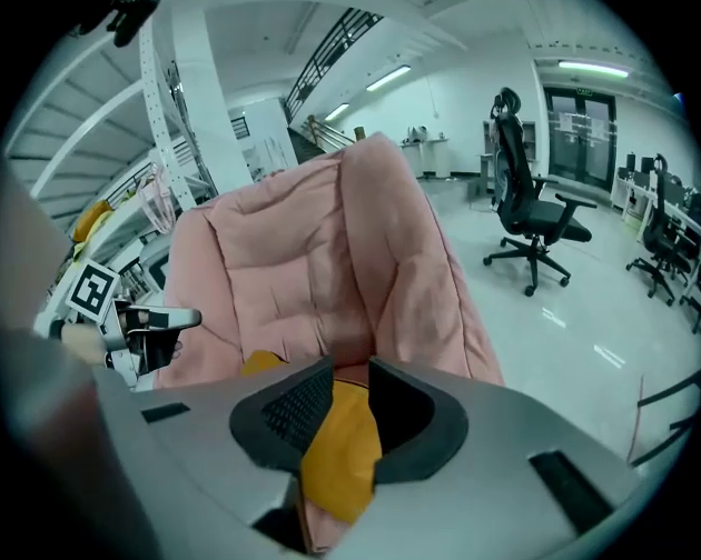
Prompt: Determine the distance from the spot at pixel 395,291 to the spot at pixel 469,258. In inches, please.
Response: 51.6 inches

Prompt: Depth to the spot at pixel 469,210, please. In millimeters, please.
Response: 1881 millimeters

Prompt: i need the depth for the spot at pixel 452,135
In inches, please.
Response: 82.9 inches

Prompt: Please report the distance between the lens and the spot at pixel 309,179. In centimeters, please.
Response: 33.7 centimeters

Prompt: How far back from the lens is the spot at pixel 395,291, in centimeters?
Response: 25.0 centimeters

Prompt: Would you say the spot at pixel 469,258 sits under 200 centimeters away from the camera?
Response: yes

